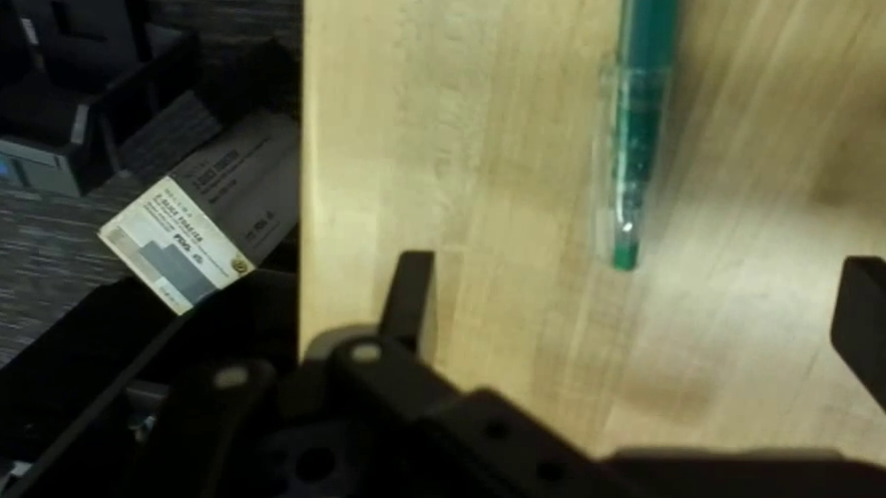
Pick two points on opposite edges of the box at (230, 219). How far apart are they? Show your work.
Physical span ≈ 20.2 cm
Opposite edges: (183, 162), (263, 259)
Span in pixels = √((263 − 183)² + (259 − 162)²) = 126 px
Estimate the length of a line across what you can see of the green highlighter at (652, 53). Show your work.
Physical span ≈ 1.2 cm
Opposite edges: (617, 48), (673, 56)
Span in pixels = √((673 − 617)² + (56 − 48)²) = 57 px
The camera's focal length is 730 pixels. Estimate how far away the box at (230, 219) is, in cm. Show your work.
Distance from the camera = focal length × physical span ÷ span in pixels = 730 × 20.2 ÷ 126 = 117.0 cm
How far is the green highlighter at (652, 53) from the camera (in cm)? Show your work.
Distance from the camera = focal length × physical span ÷ span in pixels = 730 × 1.2 ÷ 57 = 15.4 cm
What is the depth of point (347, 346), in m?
0.113
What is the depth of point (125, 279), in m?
1.777
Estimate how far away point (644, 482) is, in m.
0.086
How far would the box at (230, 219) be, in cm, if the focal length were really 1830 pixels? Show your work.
Distance from the camera = focal length × physical span ÷ span in pixels = 1830 × 20.2 ÷ 126 = 293.4 cm
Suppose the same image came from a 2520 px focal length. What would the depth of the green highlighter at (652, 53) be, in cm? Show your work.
Distance from the camera = focal length × physical span ÷ span in pixels = 2520 × 1.2 ÷ 57 = 53.1 cm
